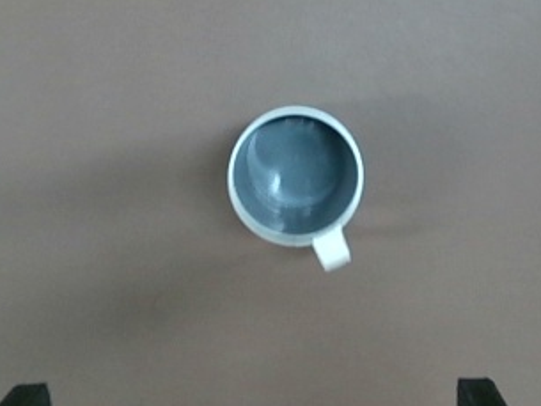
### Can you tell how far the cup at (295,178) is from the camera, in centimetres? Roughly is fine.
50

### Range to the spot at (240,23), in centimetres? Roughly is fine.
49

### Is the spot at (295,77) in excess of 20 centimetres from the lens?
yes

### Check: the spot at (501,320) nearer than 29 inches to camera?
yes

